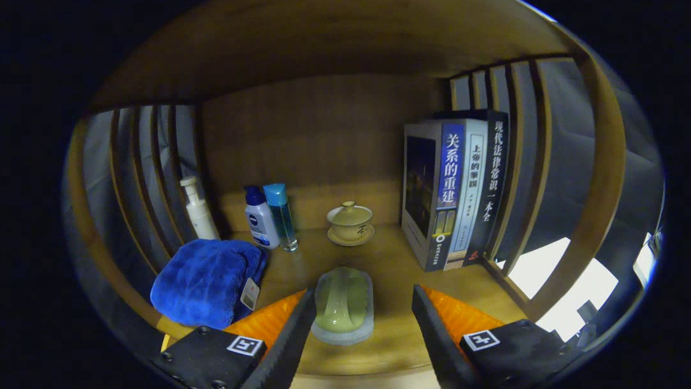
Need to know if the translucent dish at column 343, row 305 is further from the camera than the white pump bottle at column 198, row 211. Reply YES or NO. NO
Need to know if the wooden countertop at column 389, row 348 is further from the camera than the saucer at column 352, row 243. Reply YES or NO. NO
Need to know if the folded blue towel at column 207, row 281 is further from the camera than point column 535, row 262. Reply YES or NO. NO
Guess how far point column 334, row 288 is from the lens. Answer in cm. 21.1cm
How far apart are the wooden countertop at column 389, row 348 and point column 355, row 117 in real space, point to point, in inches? 17.1in
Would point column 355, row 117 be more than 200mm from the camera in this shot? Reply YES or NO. YES
